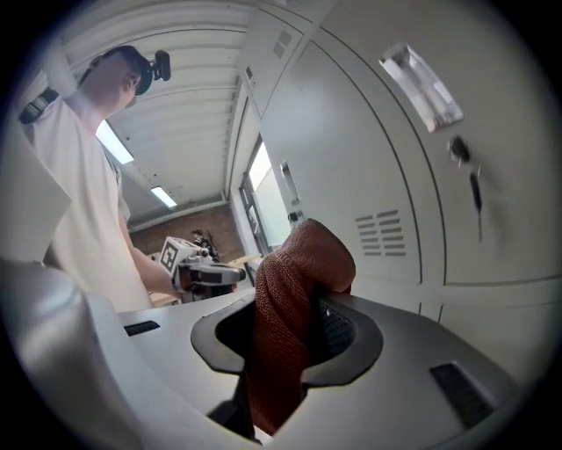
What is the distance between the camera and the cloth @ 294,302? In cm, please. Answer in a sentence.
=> The cloth @ 294,302 has a depth from the camera of 7.3 centimetres.
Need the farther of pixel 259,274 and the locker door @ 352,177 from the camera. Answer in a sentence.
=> Looking at pixel 259,274 and the locker door @ 352,177, the one further back is the locker door @ 352,177.
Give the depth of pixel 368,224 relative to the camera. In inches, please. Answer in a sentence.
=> Pixel 368,224 is at a depth of 6.9 inches.
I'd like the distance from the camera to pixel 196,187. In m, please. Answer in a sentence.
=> In camera coordinates, pixel 196,187 has a depth of 3.039 metres.
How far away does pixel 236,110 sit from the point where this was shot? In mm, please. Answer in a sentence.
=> The camera sees pixel 236,110 at a depth of 1363 millimetres.
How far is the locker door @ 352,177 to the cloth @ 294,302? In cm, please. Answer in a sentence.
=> From the locker door @ 352,177 to the cloth @ 294,302 it is 18.0 centimetres.
